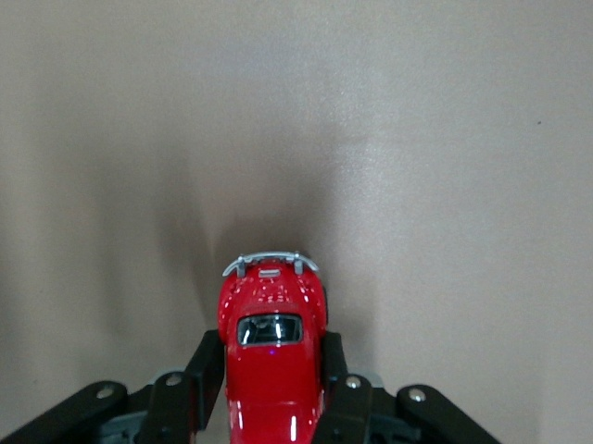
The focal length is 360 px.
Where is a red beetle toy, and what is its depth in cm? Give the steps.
Location: (271, 361)
Endpoints: (225, 348), (321, 348)
Size in pixels = 321 − 225 = 96 px
True size ≈ 3.5 cm
Distance = focal length × true size ÷ size in pixels = 360 × 3.5 ÷ 96 = 13.1 cm
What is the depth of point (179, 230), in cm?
15.1
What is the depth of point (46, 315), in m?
0.15
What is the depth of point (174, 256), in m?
0.15
